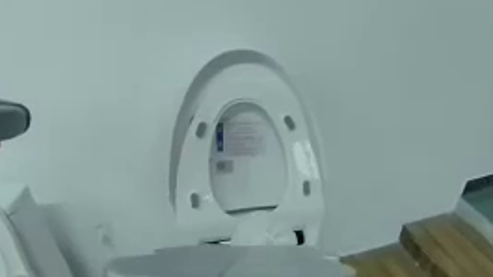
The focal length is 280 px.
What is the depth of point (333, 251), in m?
1.22
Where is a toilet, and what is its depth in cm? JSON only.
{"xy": [244, 170], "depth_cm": 80.0}
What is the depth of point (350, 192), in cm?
107.5
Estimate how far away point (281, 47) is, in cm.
78.5
